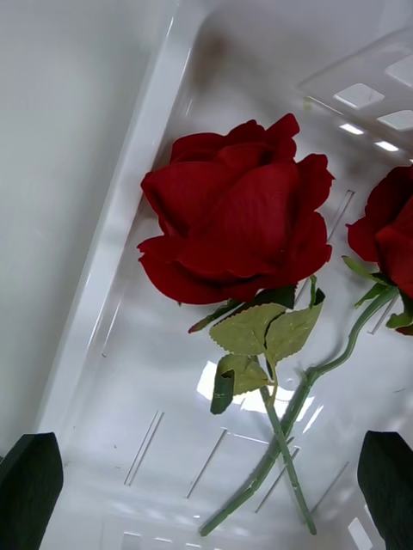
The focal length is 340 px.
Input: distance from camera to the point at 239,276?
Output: approx. 0.124 metres
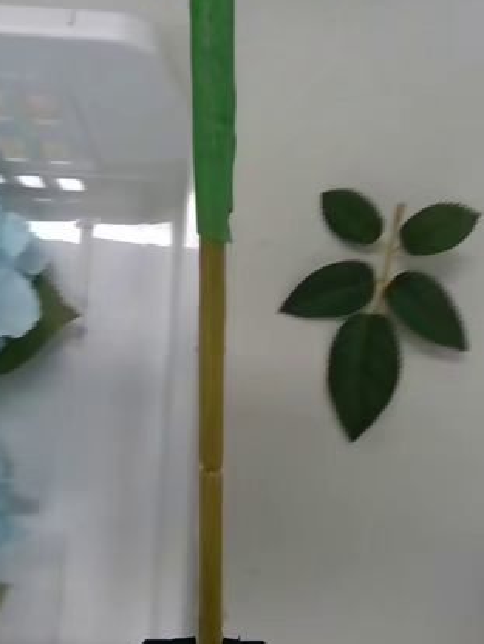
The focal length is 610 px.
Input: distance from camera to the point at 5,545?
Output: approx. 0.314 metres
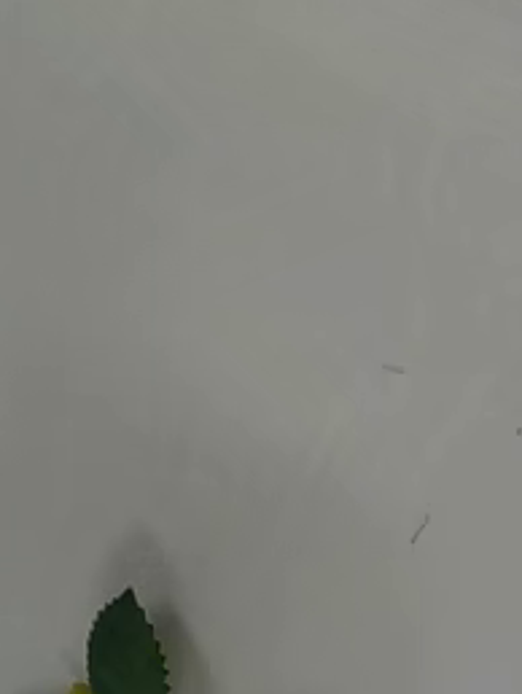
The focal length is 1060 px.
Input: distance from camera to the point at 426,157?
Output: approx. 0.199 metres
